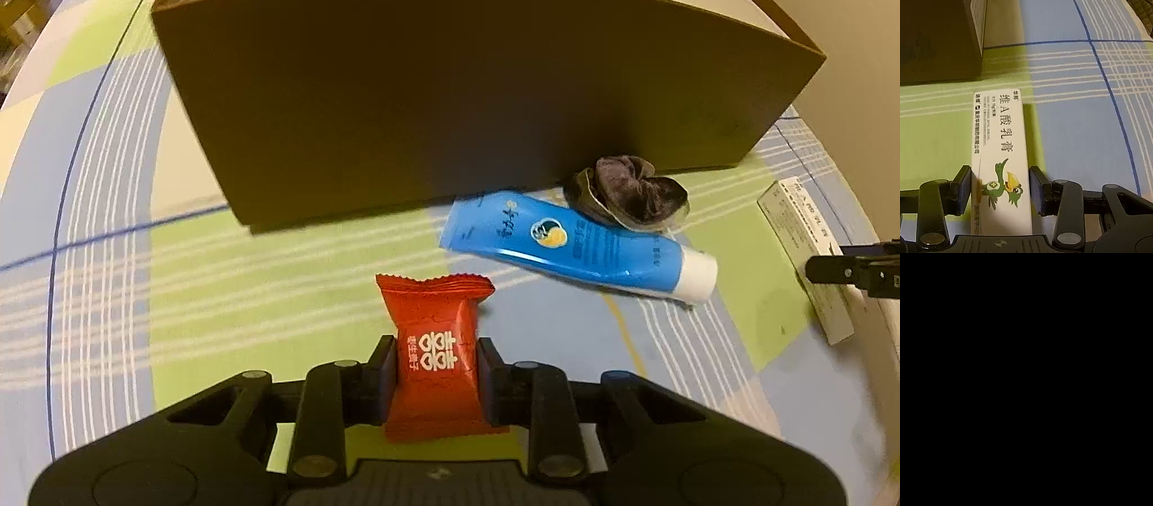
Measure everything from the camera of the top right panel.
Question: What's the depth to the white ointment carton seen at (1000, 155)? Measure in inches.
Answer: ~5.5 in

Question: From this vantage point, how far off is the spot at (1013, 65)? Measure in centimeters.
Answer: ~23.1 cm

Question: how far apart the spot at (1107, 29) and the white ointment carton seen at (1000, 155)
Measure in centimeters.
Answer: ~21.3 cm

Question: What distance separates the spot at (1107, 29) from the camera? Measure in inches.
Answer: ~10.1 in

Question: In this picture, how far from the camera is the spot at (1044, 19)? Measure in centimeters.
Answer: ~26.3 cm

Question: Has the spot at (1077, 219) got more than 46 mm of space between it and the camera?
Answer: Yes

